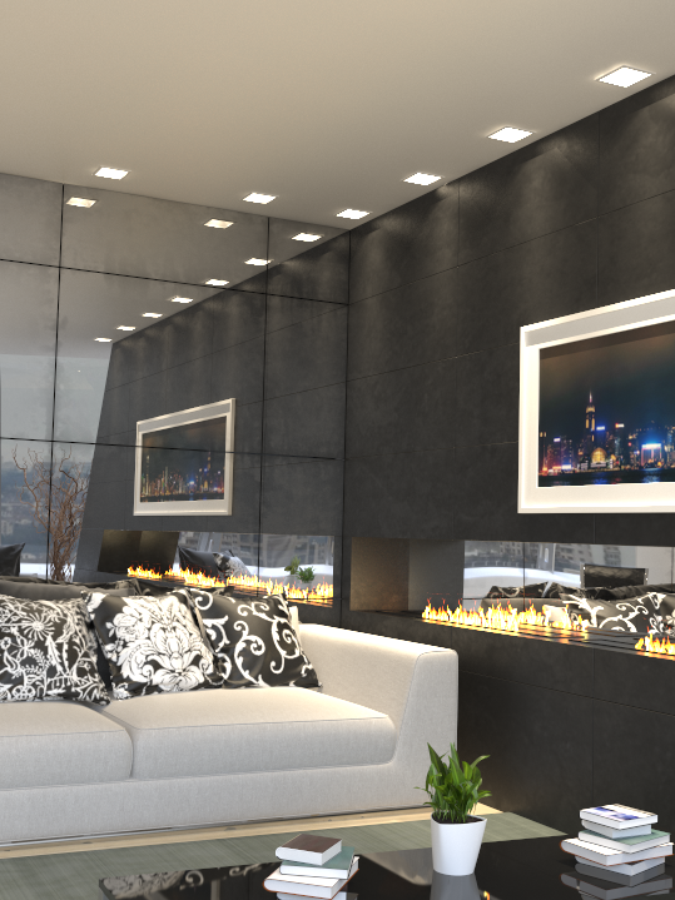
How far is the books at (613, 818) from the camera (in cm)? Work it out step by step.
Edge pixels: (579, 816), (657, 816)
Actual span ≈ 23.8 cm
Span in the image = 657 - 579 = 78 px
Focal length ≈ 1110 px
Depth = focal length * actual span / span in the image = 1110 * 23.8 / 78 = 338.7 cm
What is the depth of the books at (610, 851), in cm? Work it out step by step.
Edge pixels: (561, 848), (672, 850)
Actual span ≈ 33.9 cm
Span in the image = sqrt((672 - 561)^2 + (850 - 848)^2) = 111 px
Depth = focal length * actual span / span in the image = 1110 * 33.9 / 111 = 339.0 cm
